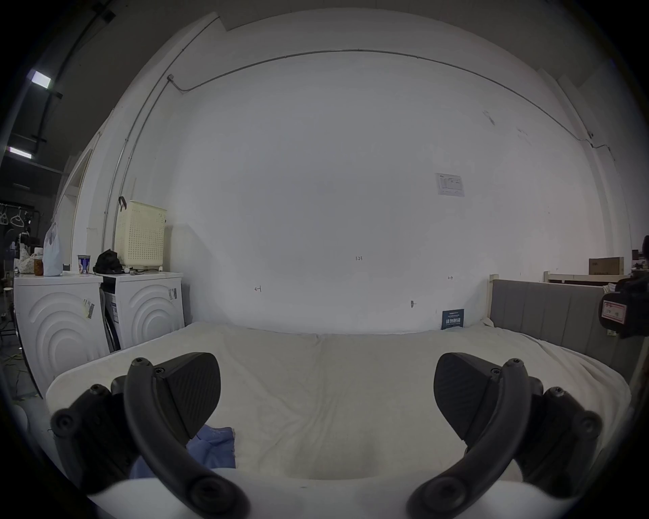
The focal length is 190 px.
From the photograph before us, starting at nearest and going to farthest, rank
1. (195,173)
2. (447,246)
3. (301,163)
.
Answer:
(447,246) < (301,163) < (195,173)

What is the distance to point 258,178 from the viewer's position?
1.233 metres

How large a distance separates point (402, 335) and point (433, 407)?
0.641 m

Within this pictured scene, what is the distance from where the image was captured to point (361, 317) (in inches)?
44.24

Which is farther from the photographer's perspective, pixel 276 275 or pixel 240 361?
pixel 276 275

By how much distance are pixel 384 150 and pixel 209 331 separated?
63.23 inches

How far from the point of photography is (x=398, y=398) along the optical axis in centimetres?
45.6

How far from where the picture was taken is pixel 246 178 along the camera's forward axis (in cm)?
124.4

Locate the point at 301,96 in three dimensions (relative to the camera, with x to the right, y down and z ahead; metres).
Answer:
(-0.193, -1.362, 1.217)

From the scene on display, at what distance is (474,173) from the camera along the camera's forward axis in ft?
3.512

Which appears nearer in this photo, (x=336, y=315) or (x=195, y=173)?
(x=336, y=315)

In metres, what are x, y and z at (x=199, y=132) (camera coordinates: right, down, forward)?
(-1.211, -1.231, 1.328)

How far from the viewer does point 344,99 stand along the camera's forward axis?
1180 millimetres

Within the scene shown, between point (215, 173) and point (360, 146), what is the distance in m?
1.125

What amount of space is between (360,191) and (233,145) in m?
1.091

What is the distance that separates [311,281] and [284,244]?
29.4 cm

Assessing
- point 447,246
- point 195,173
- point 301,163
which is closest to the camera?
point 447,246

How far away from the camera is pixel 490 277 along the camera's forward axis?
1.002 meters

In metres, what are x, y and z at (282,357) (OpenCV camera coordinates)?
(-0.182, 0.419, 0.751)

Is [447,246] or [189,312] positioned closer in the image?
[447,246]

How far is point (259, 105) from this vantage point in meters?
1.258

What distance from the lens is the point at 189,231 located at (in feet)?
4.227

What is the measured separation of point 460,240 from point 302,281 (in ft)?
3.547
